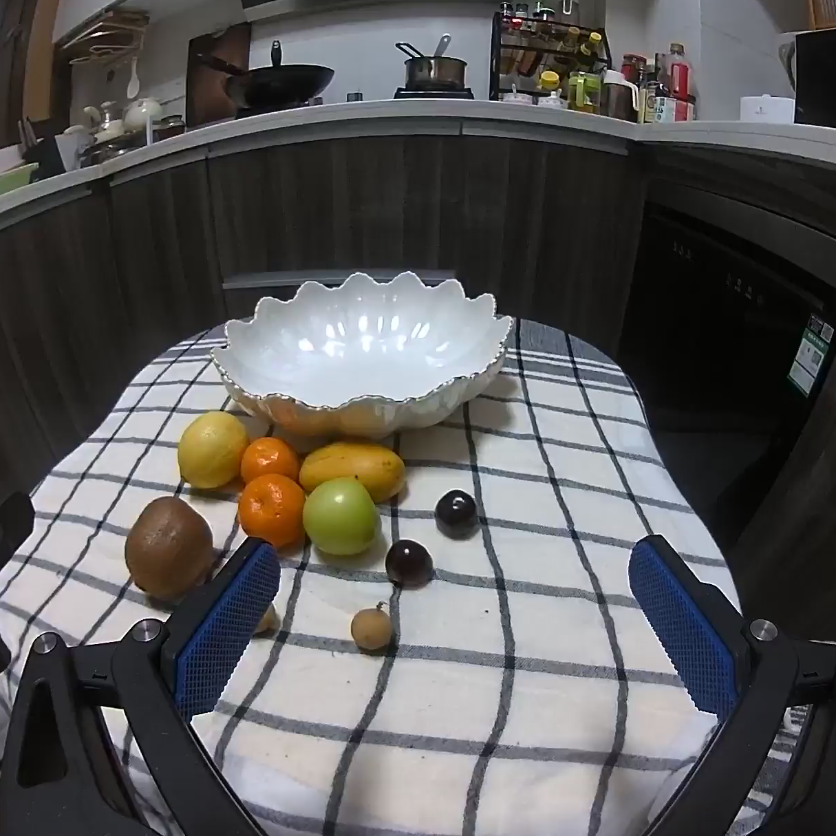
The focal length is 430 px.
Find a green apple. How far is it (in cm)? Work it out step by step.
Pixel: (341, 517)
Edges: (322, 483), (358, 554)
Span in pixels = √((358 - 322)² + (554 - 483)²) = 80 px
True span ≈ 4.7 cm
Distance from the camera = focal length × true span / span in pixels = 430 × 4.7 / 80 = 25.3 cm
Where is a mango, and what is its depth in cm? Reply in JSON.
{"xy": [353, 468], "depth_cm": 27.9}
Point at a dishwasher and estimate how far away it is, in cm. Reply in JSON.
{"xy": [744, 300], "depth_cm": 46.2}
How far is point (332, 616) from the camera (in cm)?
21.6
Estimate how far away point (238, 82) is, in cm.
74.5
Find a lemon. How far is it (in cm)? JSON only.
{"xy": [212, 449], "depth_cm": 27.1}
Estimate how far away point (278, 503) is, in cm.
24.1
